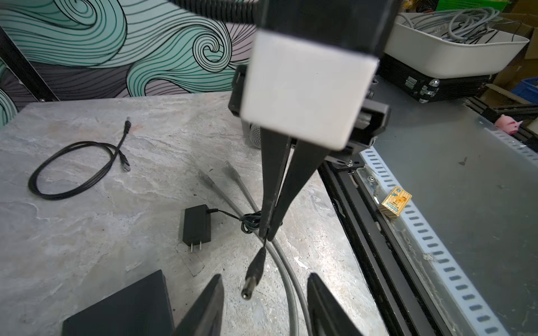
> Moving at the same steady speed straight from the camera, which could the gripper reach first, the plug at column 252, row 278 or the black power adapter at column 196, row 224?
the plug
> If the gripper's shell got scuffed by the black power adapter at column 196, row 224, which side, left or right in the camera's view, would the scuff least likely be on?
right
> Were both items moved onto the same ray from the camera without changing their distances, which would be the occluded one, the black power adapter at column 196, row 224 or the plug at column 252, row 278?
the black power adapter
